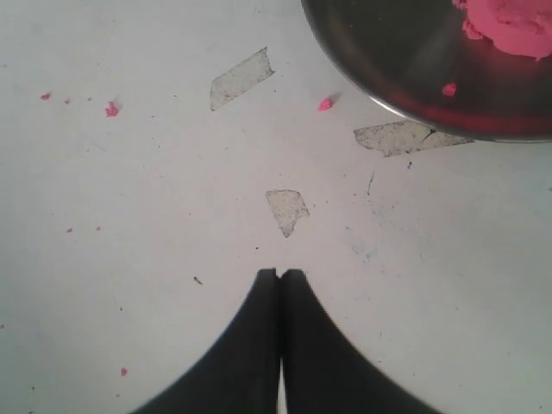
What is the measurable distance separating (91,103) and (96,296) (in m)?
0.139

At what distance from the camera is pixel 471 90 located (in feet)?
0.813

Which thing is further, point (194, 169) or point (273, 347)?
point (194, 169)

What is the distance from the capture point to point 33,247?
30.5 centimetres

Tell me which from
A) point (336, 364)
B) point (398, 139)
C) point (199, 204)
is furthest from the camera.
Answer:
point (199, 204)

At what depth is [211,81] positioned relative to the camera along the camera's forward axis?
0.298 m

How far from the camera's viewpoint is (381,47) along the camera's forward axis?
0.266 m

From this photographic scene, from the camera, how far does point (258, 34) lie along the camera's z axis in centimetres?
29.6

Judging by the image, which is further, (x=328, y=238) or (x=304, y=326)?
(x=328, y=238)

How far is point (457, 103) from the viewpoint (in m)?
0.248

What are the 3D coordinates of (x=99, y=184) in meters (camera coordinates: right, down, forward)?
(-0.124, -0.003, 0.303)

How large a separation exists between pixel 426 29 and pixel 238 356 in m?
0.248

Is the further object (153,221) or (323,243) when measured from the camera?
(153,221)

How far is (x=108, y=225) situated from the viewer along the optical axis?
295 mm

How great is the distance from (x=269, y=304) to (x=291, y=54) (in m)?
0.225

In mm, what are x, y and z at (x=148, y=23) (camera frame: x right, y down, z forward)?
(-94, -123, 319)

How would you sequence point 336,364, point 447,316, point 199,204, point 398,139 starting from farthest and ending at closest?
point 199,204 → point 398,139 → point 447,316 → point 336,364

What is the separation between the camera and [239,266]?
0.879ft

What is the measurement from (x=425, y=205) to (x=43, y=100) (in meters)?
0.287

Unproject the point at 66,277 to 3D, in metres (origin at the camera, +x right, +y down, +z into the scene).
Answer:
(-0.143, 0.061, 0.294)

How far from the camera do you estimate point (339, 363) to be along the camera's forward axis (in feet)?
0.238

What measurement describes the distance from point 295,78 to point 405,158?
0.090 meters

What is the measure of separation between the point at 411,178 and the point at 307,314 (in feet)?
0.598
